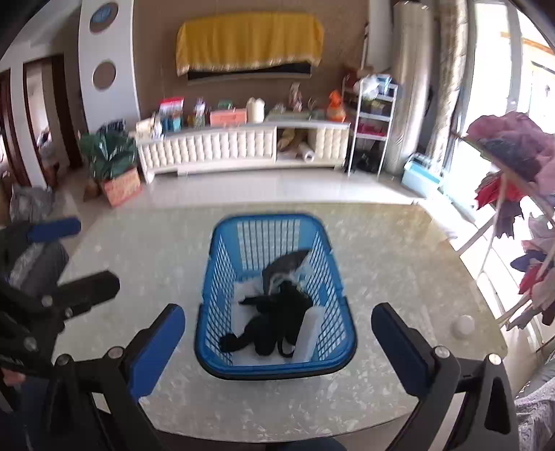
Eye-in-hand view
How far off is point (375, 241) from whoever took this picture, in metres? 0.55 m
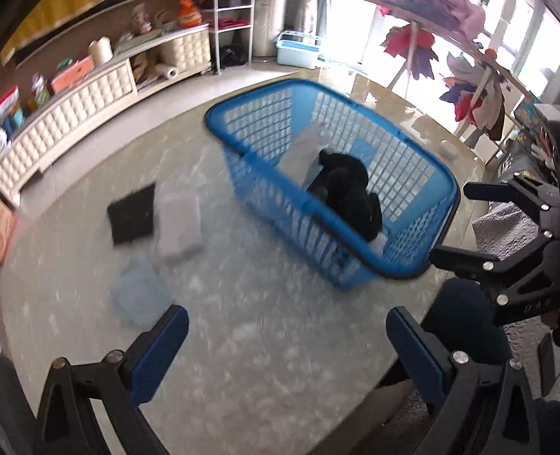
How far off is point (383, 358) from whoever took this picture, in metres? 0.23 m
